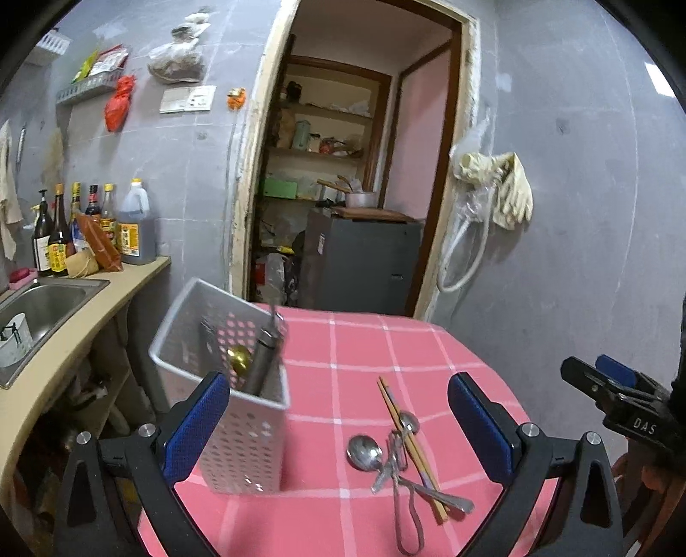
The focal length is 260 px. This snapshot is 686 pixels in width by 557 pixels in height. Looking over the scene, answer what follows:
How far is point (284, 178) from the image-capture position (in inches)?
74.23

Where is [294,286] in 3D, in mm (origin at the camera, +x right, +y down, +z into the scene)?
(-317, -86, 1864)

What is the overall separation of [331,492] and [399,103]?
2.205 meters

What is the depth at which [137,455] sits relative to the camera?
0.158 ft

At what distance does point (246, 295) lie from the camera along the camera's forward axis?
91.3 centimetres

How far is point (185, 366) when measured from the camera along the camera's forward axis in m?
0.171

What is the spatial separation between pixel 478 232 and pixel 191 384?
0.933 m

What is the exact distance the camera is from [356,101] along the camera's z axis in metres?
1.734

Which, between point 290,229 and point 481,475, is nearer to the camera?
point 481,475

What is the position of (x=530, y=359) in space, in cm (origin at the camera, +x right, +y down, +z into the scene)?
(57.6, 18.4, 62.6)

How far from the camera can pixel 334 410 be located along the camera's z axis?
0.318 metres

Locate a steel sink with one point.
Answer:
(39, 304)

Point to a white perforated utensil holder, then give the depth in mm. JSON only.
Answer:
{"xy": [246, 437], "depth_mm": 147}

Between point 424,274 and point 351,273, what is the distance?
15.68 inches

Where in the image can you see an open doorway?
[343, 193]

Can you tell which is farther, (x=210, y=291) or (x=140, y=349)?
(x=140, y=349)

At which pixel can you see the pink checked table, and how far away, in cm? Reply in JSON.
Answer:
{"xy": [365, 343], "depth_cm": 45.2}

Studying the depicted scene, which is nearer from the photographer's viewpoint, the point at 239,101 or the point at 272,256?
the point at 239,101

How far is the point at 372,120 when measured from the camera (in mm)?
1753

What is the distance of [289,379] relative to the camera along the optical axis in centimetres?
35.4

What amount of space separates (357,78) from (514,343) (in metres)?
2.134
